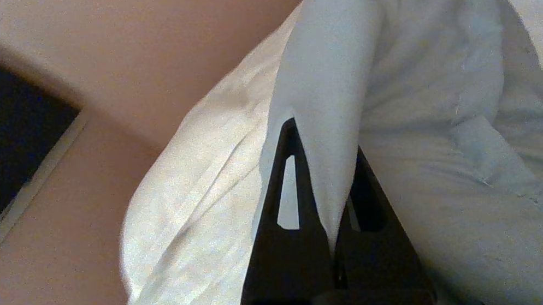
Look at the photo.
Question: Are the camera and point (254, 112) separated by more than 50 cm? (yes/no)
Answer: yes

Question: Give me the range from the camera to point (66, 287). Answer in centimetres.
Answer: Roughly 205.2 cm.

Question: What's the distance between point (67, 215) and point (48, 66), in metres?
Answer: About 1.030 m, straight-line.

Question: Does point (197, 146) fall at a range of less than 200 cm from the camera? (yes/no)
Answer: yes

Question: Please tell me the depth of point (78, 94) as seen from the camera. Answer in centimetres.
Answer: It's about 261.3 cm away.

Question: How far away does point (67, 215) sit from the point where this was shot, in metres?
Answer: About 2.231 m from the camera.

